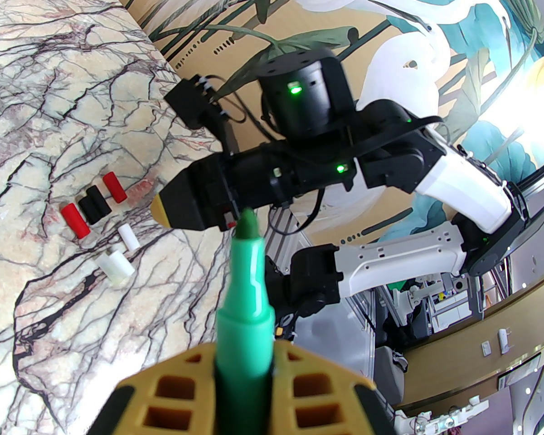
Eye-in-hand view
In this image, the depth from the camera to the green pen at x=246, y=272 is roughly 7 cm.
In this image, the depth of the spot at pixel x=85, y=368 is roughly 21 cm.
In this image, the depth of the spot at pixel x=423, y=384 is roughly 250 cm.
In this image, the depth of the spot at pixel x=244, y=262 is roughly 7 cm.
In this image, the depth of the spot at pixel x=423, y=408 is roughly 230 cm.
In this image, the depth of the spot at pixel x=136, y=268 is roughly 32 cm.
